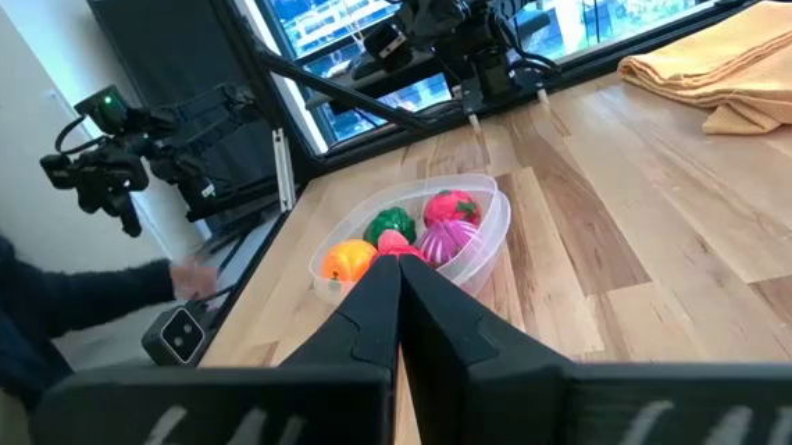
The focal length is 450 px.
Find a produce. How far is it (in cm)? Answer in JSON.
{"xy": [453, 206], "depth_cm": 40.4}
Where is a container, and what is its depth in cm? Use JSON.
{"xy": [466, 270], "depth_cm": 33.4}
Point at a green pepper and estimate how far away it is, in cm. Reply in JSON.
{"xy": [392, 220], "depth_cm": 42.3}
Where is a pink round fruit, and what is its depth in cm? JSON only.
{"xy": [448, 235], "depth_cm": 37.2}
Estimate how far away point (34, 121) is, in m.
2.992
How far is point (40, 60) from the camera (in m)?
2.855
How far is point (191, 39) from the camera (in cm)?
346.2
